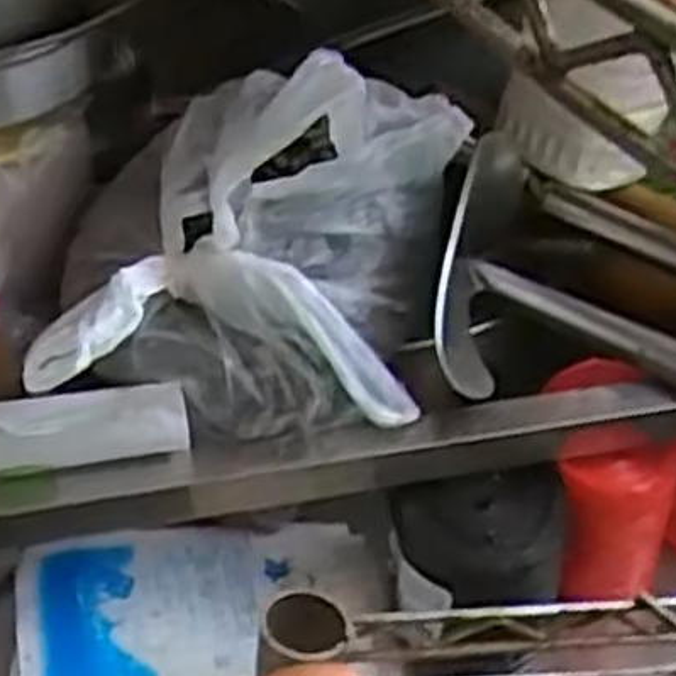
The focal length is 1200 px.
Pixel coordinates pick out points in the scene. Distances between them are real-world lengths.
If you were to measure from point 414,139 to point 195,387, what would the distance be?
0.528 ft

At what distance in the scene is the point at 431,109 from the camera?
1.993 ft

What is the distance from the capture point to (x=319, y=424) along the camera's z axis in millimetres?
600

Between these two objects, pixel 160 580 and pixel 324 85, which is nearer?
pixel 324 85

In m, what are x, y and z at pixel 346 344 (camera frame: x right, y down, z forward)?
(0.004, 0.003, 0.581)

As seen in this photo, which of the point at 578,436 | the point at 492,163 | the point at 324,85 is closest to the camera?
the point at 324,85

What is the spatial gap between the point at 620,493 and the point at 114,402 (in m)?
0.260

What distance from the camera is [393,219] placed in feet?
2.018

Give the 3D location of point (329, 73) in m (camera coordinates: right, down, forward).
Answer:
(-0.004, -0.117, 0.545)

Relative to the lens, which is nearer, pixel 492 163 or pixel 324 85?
pixel 324 85

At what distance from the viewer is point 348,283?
60.5cm

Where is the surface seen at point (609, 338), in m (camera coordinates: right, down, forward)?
(0.139, 0.001, 0.640)

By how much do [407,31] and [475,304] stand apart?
237mm

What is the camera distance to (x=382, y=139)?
0.589 m

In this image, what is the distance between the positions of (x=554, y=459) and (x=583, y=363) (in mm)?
80

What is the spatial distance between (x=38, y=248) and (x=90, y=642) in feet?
0.714

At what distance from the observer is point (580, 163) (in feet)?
2.297

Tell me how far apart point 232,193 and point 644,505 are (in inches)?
10.29

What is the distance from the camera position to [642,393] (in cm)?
63.1

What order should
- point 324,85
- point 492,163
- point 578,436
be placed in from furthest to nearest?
point 492,163, point 578,436, point 324,85

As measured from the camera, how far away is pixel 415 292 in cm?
62.5

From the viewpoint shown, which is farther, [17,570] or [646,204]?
[646,204]

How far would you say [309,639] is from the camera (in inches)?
13.82
